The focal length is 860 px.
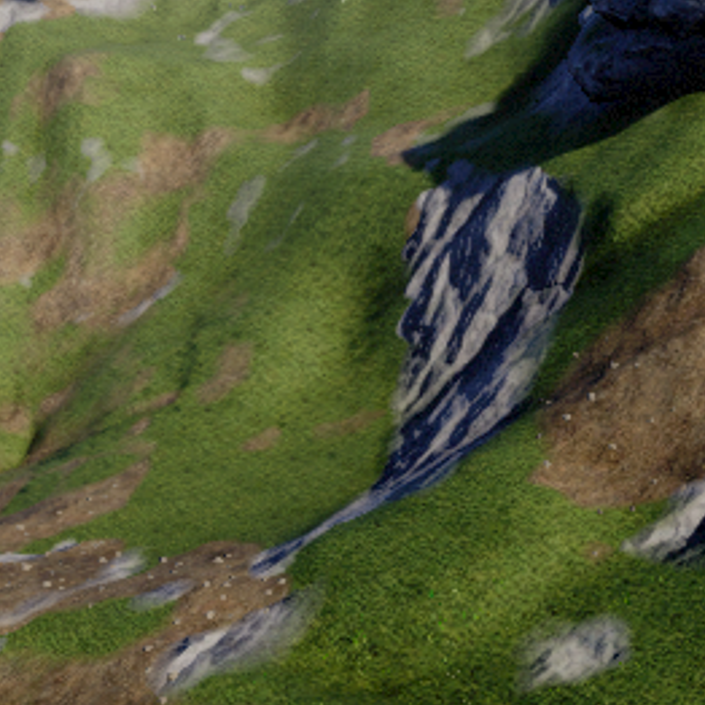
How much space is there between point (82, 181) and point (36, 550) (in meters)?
32.9

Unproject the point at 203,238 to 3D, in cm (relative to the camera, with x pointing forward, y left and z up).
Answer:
(5552, 912, 649)

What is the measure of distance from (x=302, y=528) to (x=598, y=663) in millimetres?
13630

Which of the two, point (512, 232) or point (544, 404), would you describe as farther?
point (512, 232)

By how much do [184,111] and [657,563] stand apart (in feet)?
167

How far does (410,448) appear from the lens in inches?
1331

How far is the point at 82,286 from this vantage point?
182ft

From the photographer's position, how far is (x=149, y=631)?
24518mm

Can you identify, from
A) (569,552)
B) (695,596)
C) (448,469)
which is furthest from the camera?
(448,469)

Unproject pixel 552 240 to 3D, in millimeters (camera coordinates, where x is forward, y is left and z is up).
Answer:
(36112, -8126, 4188)

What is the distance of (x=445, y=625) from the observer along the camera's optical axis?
2160cm

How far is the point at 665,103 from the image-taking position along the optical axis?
123 feet

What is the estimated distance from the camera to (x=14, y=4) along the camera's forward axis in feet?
237

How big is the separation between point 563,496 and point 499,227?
17935mm

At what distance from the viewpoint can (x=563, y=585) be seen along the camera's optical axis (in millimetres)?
21467

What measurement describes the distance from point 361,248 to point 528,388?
60.2 ft

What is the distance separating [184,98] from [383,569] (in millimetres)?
47894

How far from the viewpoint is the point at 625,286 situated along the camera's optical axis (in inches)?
1213

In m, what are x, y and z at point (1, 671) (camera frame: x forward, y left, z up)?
(24.41, 10.42, -9.49)

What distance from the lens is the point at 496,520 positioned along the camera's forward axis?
78.0 feet

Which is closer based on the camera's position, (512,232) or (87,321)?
(512,232)

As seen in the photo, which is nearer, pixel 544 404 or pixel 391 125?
pixel 544 404

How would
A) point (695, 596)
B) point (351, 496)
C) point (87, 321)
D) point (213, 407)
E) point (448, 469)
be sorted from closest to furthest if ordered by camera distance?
point (695, 596) → point (448, 469) → point (351, 496) → point (213, 407) → point (87, 321)
